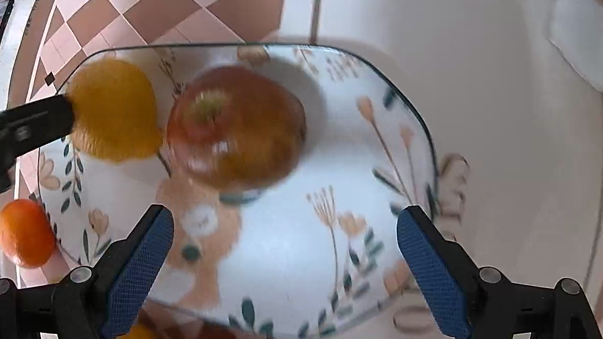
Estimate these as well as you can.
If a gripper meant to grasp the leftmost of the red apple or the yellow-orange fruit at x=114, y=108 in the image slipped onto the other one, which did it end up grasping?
the red apple
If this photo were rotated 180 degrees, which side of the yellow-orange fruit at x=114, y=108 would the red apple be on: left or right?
left
